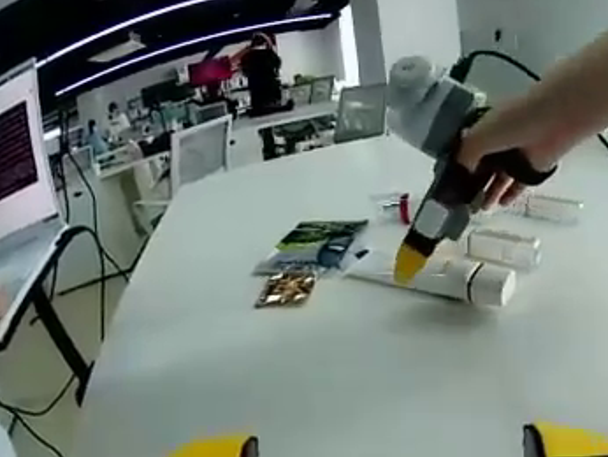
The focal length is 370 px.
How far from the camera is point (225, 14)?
5345mm

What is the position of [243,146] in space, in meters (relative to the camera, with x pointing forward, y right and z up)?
(2.420, -0.418, 0.540)

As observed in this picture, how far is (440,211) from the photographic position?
0.285m

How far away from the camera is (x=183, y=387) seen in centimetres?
31.5

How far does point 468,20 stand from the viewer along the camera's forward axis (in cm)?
325.9

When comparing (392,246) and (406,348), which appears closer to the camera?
(406,348)

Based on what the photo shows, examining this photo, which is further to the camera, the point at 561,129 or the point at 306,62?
the point at 306,62

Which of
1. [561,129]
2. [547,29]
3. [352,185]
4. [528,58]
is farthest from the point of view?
[528,58]

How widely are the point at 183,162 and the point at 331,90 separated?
2485mm

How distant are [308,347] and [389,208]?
279mm

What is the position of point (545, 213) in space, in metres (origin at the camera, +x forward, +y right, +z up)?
(0.439, 0.334, 0.027)

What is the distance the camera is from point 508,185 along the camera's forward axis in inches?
11.74

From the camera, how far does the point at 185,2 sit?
4.389 metres

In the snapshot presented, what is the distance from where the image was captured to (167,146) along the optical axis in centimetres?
248.4

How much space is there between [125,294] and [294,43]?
6039 millimetres

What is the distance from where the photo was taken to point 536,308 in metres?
0.289

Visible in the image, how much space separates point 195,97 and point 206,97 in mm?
156

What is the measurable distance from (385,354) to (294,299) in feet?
0.449

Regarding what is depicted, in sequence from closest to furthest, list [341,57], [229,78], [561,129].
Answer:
[561,129] → [229,78] → [341,57]

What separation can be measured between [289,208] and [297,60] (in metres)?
5.726

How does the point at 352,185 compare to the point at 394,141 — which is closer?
the point at 352,185

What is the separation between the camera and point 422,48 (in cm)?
269.5

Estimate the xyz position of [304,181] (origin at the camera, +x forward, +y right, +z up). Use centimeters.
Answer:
(84.7, 0.0, 10.6)
